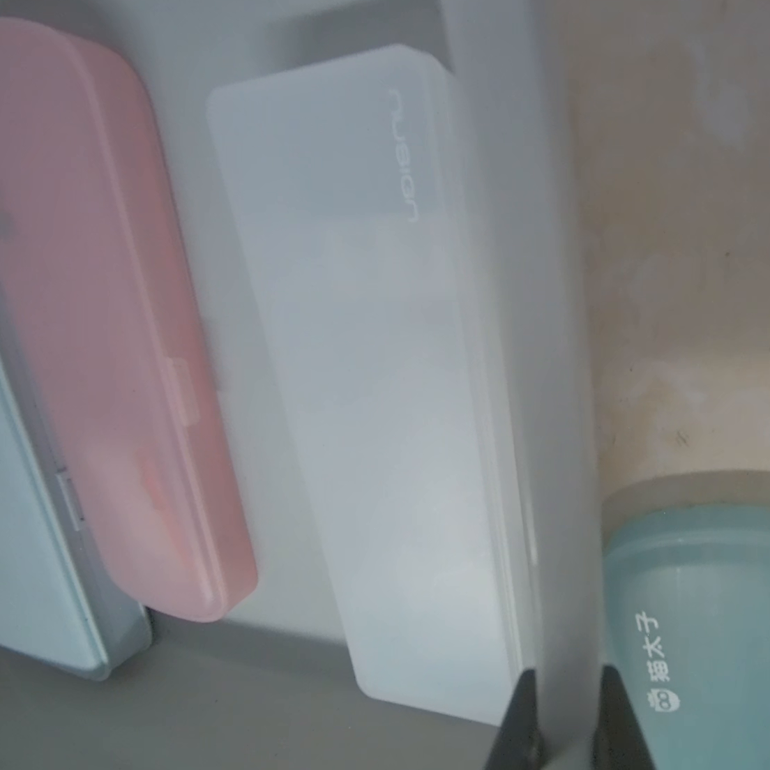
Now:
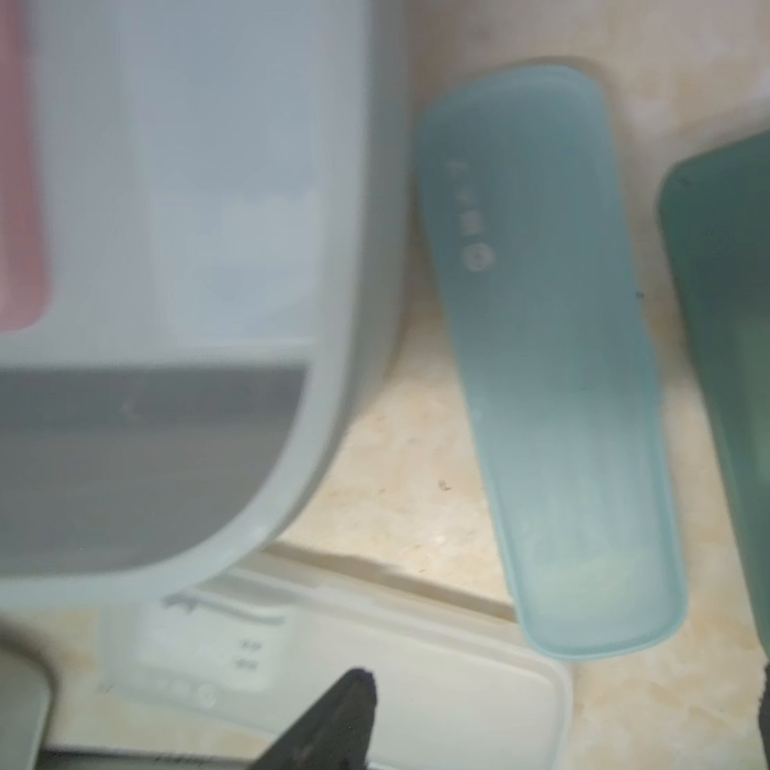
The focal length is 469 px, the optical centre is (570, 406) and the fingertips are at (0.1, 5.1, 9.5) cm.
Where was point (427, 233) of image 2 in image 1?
[613, 661]
